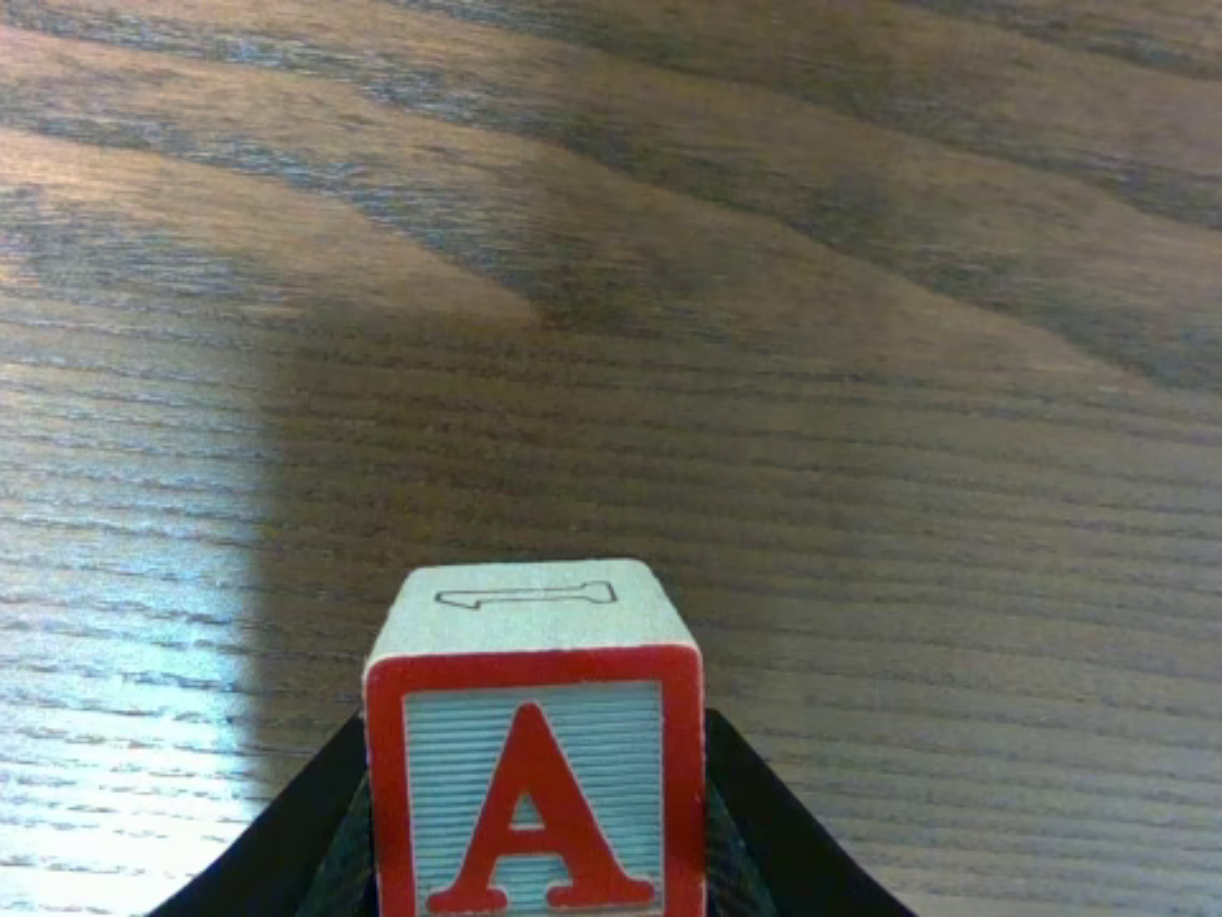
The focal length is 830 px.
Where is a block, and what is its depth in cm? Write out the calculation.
Position in the image: (535, 661)
Edge pixels: (367, 738), (701, 738)
Apparent size = 701 − 367 = 334 px
Actual size ≈ 2.9 cm
Depth = focal length × actual size ÷ apparent size = 830 × 2.9 ÷ 334 = 7.2 cm
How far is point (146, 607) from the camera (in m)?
0.099
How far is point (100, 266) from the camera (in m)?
0.094
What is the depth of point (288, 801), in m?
0.070
